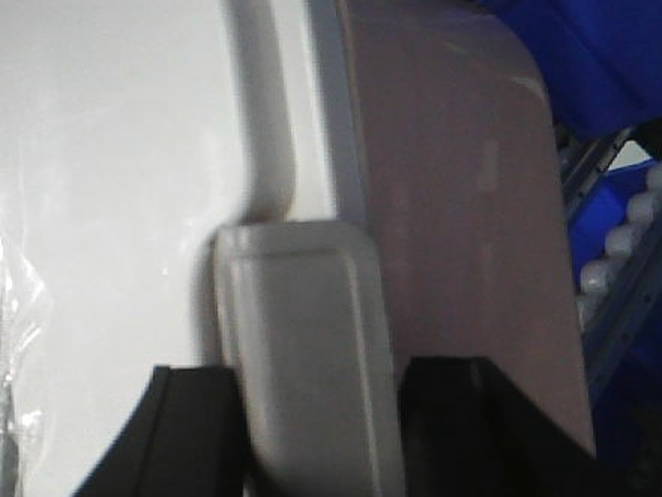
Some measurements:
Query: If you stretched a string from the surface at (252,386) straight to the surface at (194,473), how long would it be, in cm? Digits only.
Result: 2.0
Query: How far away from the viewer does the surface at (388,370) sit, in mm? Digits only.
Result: 101
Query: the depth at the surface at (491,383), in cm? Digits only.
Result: 10.4
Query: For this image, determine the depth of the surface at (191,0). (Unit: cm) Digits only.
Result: 11.3
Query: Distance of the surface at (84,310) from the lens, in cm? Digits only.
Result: 14.1
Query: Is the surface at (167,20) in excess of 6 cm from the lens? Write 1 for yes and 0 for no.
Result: 1
